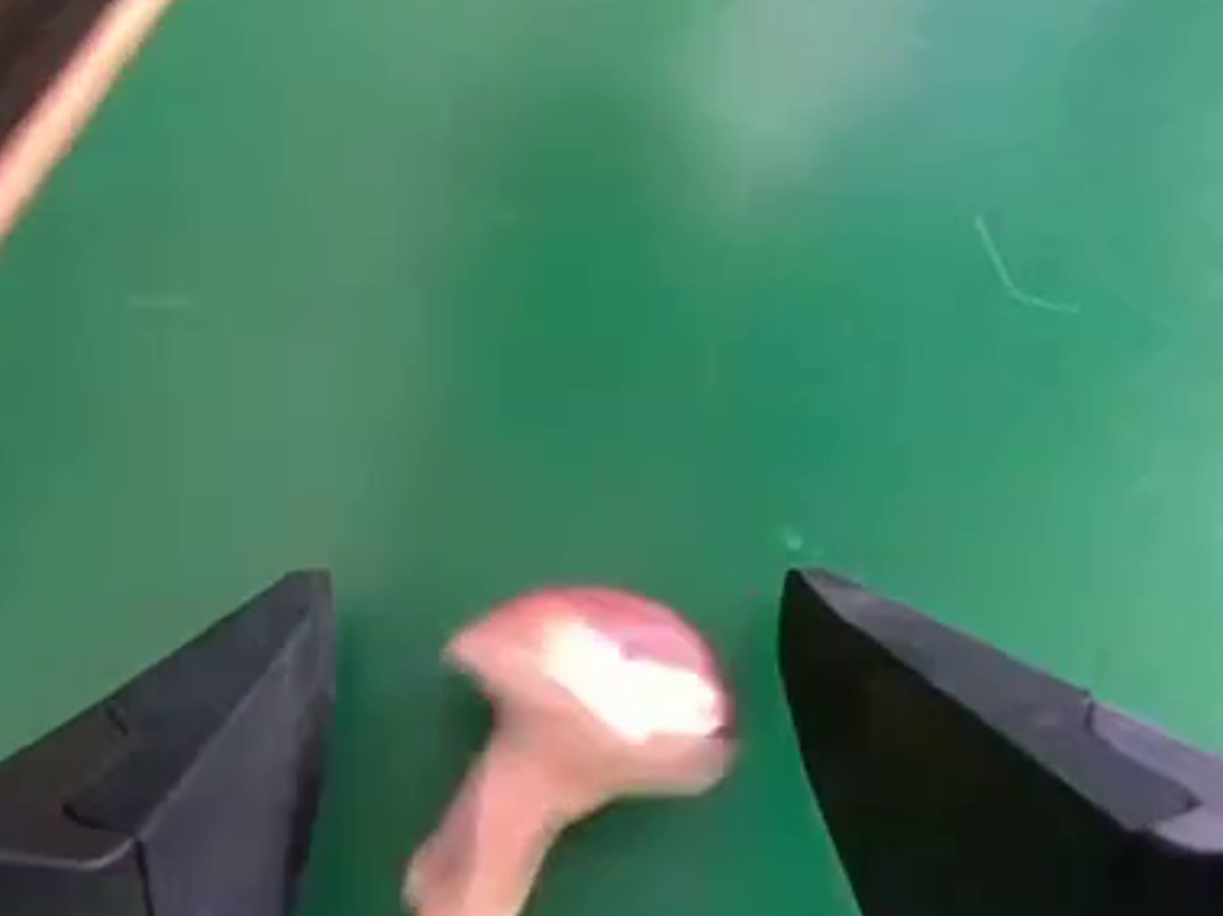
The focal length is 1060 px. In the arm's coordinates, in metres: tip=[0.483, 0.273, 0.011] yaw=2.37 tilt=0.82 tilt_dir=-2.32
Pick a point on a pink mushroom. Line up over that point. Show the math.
Pink mushroom: pixel (569, 720)
Going straight down, the gripper lands at: (585, 633)
Gap right in the image: about -0.002 m
Gap up in the image: about -0.012 m
Image right, in the arm's axes = (cos(yaw), sin(yaw)) = (cos(2.37), sin(2.37)) = (-0.717, 0.697)
Image up, in the arm's axes = (-sin(yaw), cos(yaw)) = (-0.697, -0.717)
Move = gap right * image right + gap up * image up = -0.002 * (-0.717, 0.697) + (-0.012) * (-0.697, -0.717) = (0.010, 0.007) m
Goal = tip + move = (0.483, 0.273) + (0.010, 0.007) = (0.493, 0.280) m
Length of the move = sqrt(0.010^2 + 0.007^2) = 0.012 m
Lined up before the move (within 0.02 m)? 0.012 < 0.02, so yes
